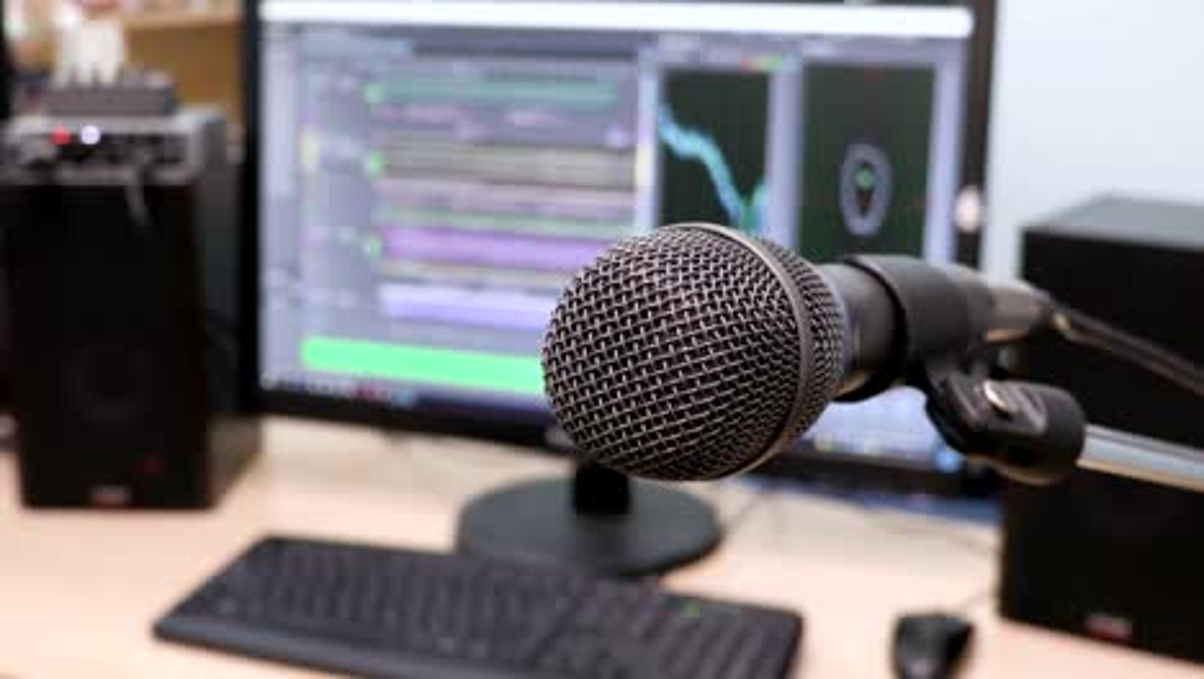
- What's the depth of the microphone clip in this frame? No need to be exact.
- approximately 47 centimetres
- Estimate the camera's range to the microphone. No need to be exact.
- approximately 43 centimetres
- Not the length, the width: how wide is the microphone? No need to be exact.
- approximately 4 centimetres
